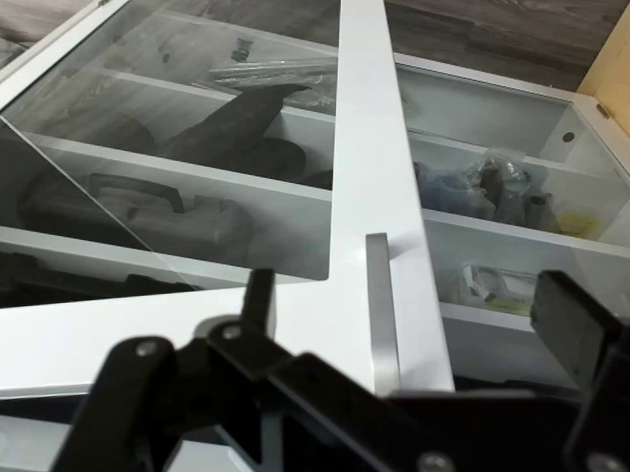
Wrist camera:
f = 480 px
**Tell me if the surface at (46, 71) is nearer to the camera than 200 cm. Return a boolean.**
true

**Tell me if the surface at (113, 406) is nearer to the camera than 21 cm. Return a boolean.**
true

**Tell me if the surface at (112, 358) is nearer to the camera than 18 cm. Return a boolean.**
true

**Tell me if the surface at (591, 56) is nearer to the camera than 300 cm. Return a boolean.**
true

**Tell me if the surface at (608, 154) is nearer to the camera than 50 cm. Return a boolean.**
false

**Tell me if the surface at (30, 85) is nearer to the camera than 100 cm. Return a boolean.**
true

